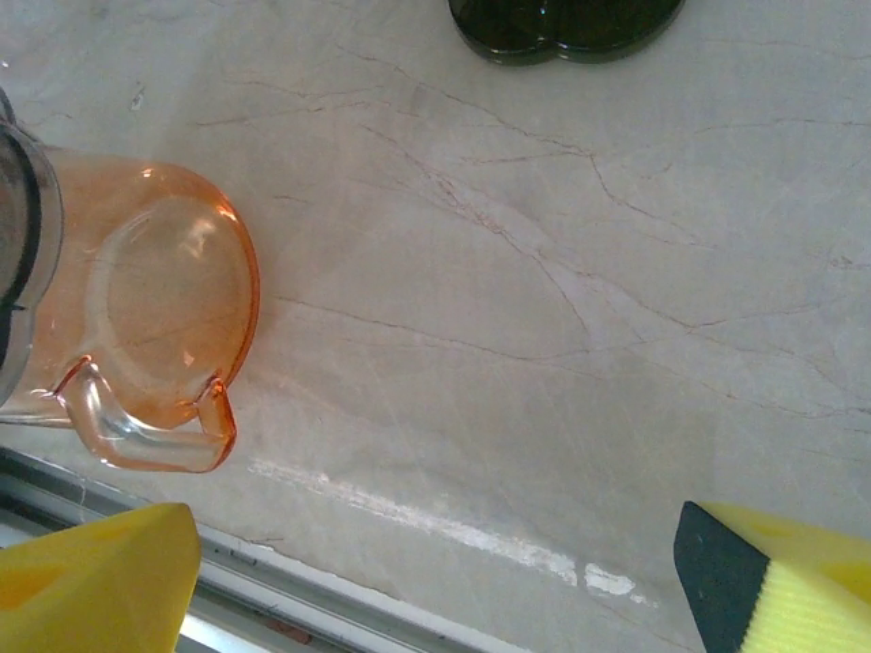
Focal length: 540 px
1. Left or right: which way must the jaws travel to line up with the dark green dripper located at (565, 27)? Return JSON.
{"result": "right"}
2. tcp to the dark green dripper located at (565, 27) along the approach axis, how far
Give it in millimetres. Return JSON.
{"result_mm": 121}
